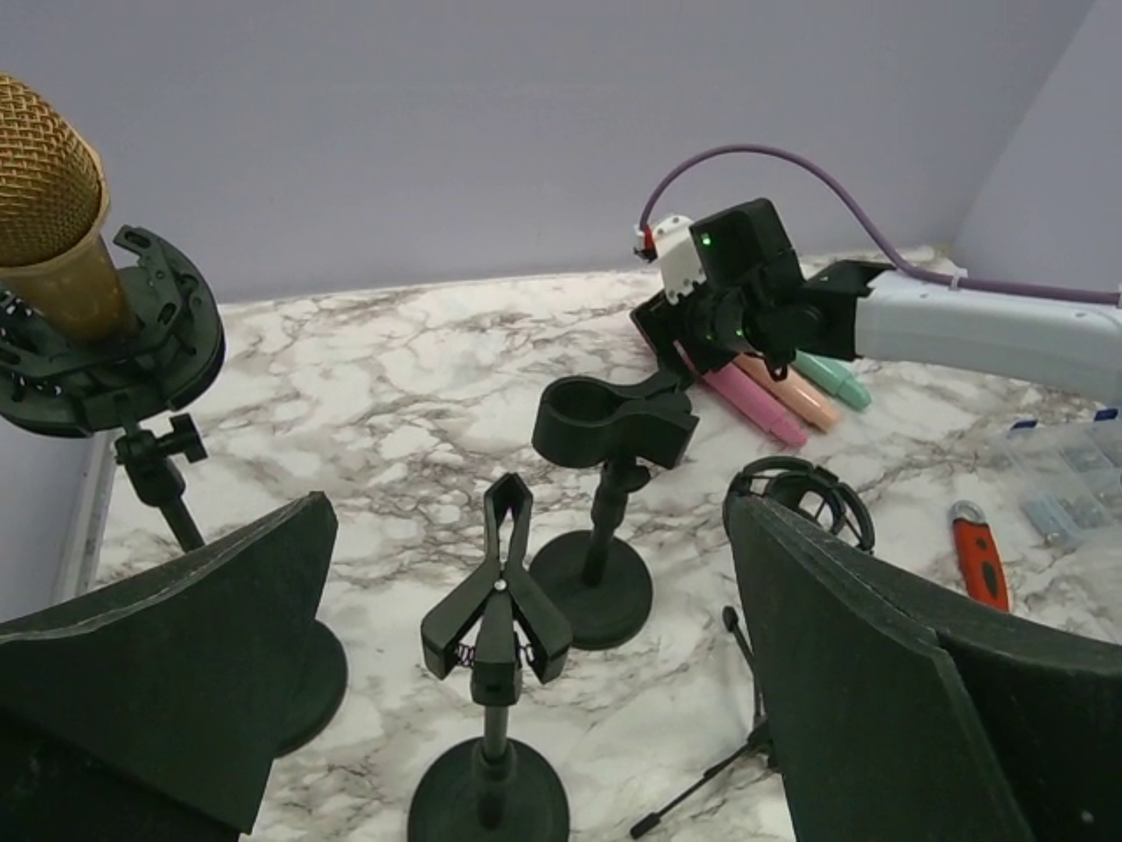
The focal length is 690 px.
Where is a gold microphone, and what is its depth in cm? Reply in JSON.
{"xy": [56, 264], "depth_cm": 19.0}
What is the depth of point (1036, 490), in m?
0.72
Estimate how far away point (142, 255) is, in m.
0.31
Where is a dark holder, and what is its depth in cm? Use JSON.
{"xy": [493, 790], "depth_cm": 37.5}
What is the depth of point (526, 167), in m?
0.79
